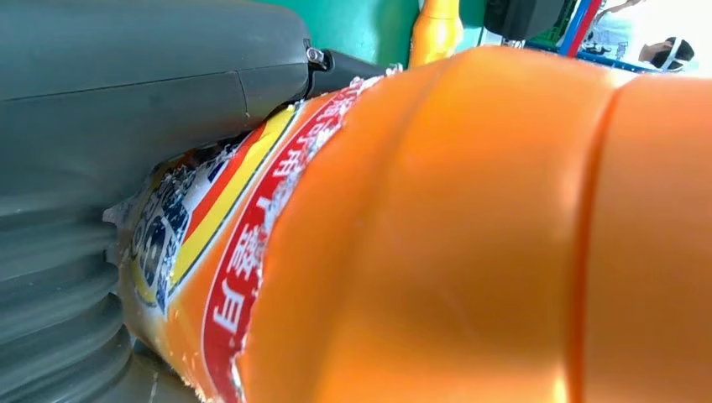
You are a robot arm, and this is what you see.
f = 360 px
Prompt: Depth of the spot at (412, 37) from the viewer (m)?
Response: 0.52 m.

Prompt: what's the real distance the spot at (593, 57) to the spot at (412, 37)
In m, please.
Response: 2.11 m.

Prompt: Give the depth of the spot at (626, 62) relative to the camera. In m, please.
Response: 2.05 m.

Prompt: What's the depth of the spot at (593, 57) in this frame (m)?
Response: 2.08 m.

